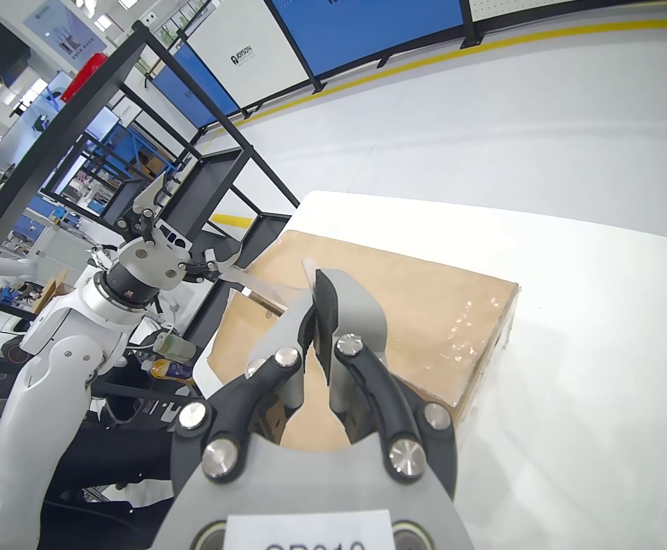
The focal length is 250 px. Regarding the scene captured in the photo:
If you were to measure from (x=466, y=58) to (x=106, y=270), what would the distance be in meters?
2.304

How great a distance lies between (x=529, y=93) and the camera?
3.934 ft

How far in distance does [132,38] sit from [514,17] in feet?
6.978

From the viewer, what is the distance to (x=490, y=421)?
0.294m

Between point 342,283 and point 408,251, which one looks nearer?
point 342,283

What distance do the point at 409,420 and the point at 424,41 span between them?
8.310 feet

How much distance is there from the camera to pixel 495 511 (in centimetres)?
25.5

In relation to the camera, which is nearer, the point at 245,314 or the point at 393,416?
the point at 393,416

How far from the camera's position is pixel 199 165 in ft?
3.008

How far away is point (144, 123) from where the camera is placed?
2.671 meters

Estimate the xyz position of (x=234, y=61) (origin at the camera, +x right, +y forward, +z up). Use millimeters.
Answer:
(-927, 2524, 2232)

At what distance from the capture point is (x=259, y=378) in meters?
0.076

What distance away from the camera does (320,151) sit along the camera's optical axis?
6.391 feet

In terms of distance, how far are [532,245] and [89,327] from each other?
0.596 metres

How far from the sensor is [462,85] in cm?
147.8

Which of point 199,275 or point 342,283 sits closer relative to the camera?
point 342,283

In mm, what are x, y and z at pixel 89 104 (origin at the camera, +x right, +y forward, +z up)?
(-524, 527, 383)
